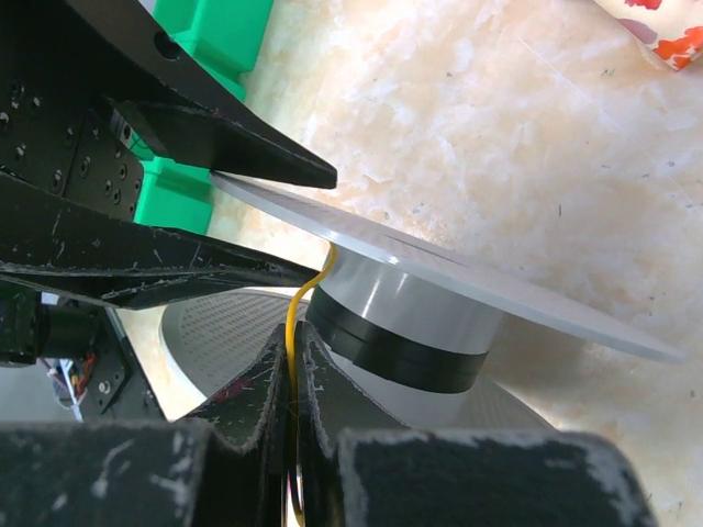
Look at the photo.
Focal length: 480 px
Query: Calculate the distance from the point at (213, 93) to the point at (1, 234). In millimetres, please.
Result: 78 millimetres
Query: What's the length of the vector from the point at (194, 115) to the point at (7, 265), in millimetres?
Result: 75 millimetres
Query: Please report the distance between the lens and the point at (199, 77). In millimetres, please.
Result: 147 millimetres
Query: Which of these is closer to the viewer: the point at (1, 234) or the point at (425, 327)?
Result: the point at (1, 234)
